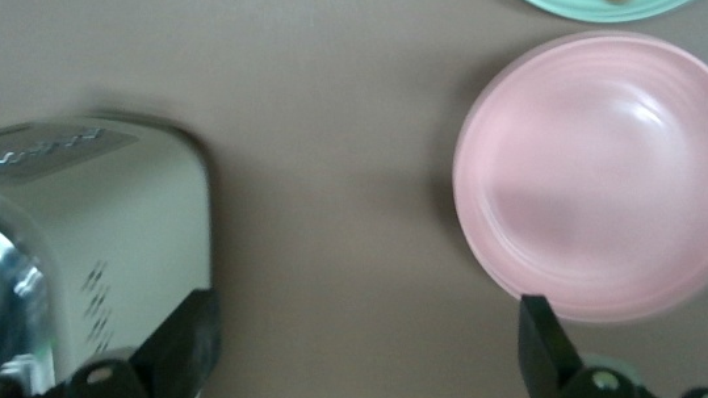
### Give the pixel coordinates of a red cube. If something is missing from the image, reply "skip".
skip

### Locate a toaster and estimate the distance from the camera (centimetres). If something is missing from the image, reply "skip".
(83, 242), 24.4 cm

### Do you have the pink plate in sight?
Yes.

